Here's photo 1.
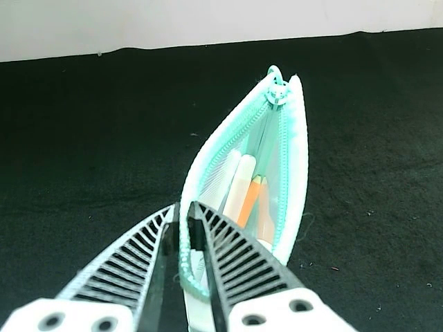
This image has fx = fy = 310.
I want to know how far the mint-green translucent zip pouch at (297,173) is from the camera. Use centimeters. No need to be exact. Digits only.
15
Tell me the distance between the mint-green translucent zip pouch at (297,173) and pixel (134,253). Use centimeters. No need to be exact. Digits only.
9
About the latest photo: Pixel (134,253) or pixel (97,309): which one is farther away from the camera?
pixel (134,253)
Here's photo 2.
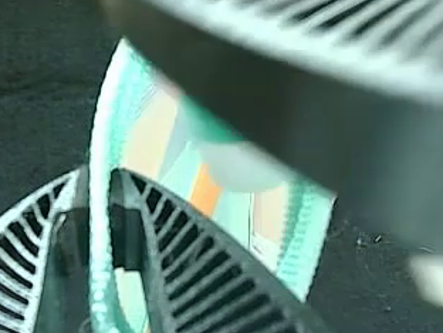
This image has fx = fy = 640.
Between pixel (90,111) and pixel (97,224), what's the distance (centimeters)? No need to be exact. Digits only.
20
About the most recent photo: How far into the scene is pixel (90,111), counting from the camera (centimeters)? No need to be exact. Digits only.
32
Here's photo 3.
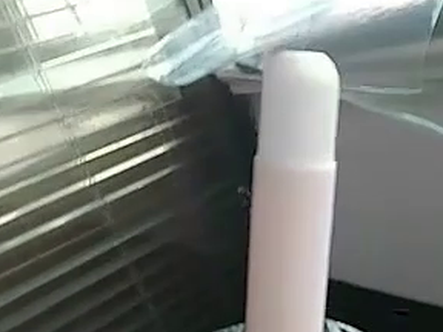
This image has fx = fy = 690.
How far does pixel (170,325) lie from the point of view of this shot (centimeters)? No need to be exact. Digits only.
76
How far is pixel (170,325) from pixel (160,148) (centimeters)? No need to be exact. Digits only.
19
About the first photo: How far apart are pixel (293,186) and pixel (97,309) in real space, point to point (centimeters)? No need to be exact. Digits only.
11
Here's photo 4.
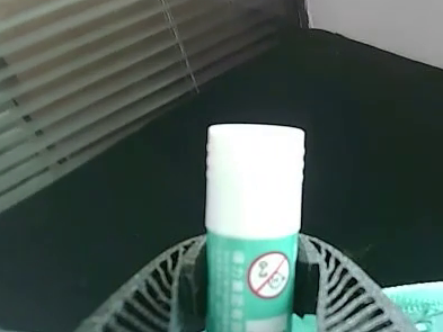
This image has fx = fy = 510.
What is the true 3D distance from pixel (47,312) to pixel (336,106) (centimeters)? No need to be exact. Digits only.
36
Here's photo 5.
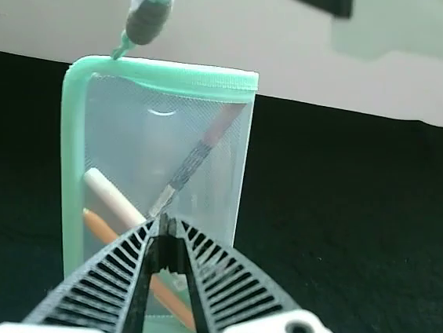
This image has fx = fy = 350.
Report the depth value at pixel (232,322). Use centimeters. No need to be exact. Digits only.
8
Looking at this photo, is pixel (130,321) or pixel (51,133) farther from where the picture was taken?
pixel (51,133)
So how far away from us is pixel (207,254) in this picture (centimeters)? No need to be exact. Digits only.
11
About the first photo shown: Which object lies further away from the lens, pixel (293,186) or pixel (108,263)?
pixel (293,186)
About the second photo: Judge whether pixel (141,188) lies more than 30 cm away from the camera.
no
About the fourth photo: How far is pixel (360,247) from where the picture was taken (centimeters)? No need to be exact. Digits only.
42
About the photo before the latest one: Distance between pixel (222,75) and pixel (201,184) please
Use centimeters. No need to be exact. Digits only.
23
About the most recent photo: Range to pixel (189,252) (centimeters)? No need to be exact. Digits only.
11
